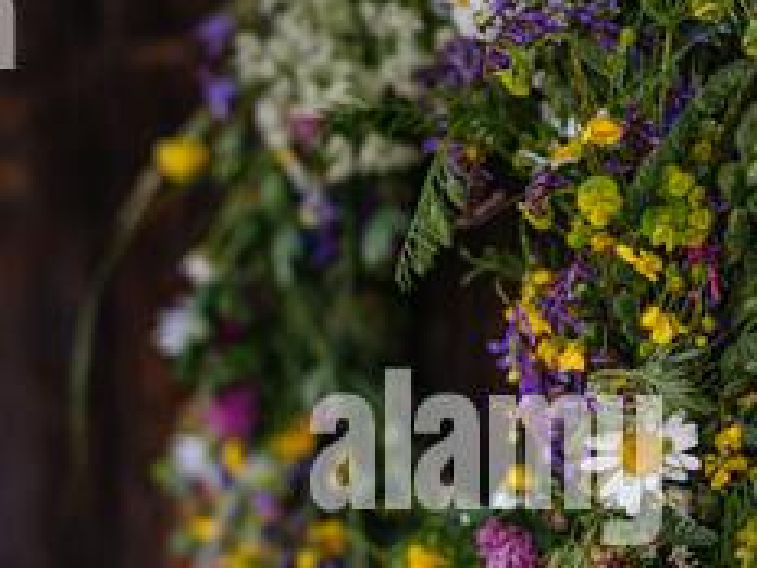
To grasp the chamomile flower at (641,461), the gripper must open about 34 mm.
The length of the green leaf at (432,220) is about 48 mm.
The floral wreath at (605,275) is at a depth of 760 mm.
